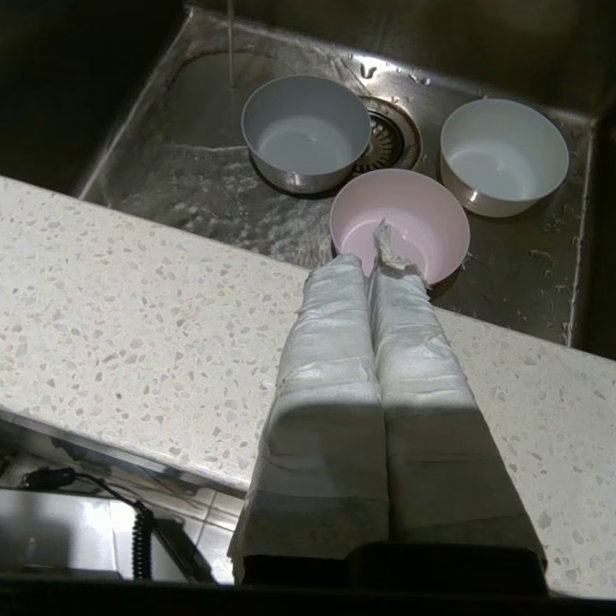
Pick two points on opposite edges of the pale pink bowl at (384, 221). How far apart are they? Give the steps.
Actual size ≈ 12.7 cm
Edge pixels: (330, 214), (469, 234)
Apparent size = √((469 − 330)² + (234 − 214)²) = 140 px
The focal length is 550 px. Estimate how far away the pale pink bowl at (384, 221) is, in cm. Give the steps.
Distance = focal length × actual size ÷ apparent size = 550 × 12.7 ÷ 140 = 49.9 cm
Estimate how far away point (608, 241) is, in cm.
49.6
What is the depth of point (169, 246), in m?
0.236
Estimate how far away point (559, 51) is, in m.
0.544
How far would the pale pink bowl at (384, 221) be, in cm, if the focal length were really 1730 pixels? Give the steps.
Distance = focal length × actual size ÷ apparent size = 1730 × 12.7 ÷ 140 = 156.9 cm
